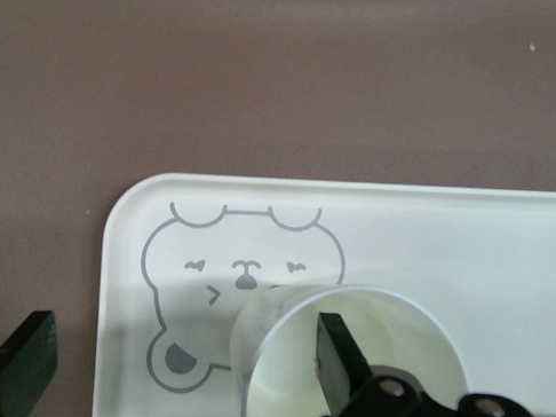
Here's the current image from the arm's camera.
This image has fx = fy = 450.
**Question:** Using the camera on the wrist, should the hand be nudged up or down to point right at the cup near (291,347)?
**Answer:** down

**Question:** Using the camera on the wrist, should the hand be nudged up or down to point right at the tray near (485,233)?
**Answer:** up

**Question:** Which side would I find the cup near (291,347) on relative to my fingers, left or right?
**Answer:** right

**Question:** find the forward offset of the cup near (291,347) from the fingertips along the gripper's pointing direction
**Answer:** roughly 5.2 cm

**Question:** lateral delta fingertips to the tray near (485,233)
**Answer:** 15.9 cm right

